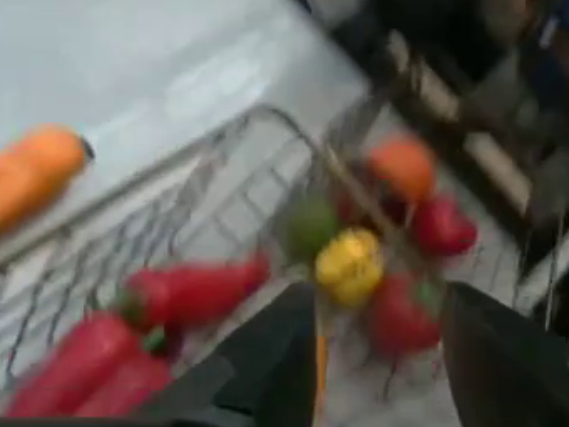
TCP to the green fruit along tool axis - 311 mm
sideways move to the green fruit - 23 mm to the left
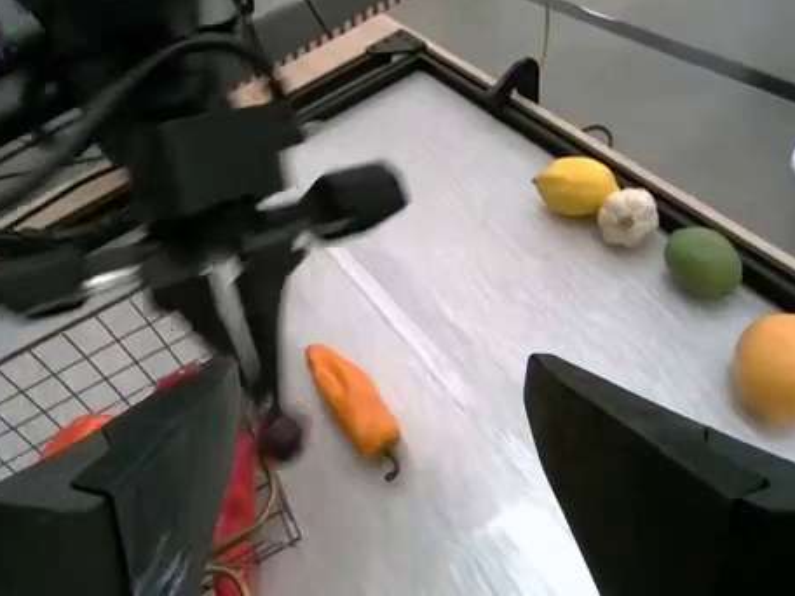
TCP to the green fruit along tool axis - 320 mm
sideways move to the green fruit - 274 mm to the right
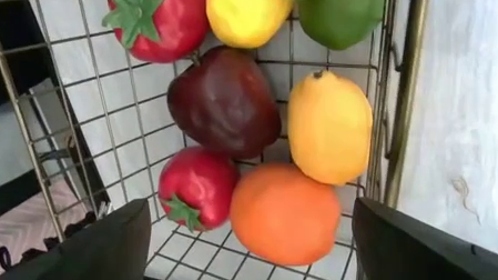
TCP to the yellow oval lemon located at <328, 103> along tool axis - 104 mm
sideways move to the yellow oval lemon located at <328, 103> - 51 mm to the right
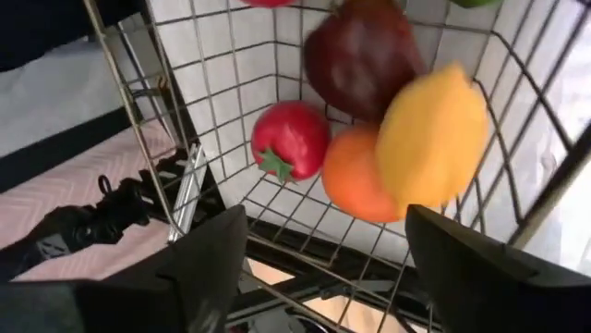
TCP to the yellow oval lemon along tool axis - 49 mm
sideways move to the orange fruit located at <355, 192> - 28 mm to the right
